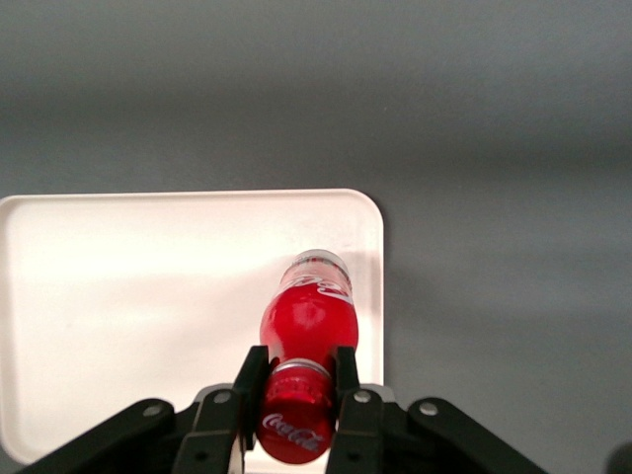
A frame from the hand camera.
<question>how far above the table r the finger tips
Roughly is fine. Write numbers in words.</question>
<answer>nineteen centimetres</answer>
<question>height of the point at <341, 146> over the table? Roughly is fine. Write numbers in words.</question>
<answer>zero centimetres</answer>
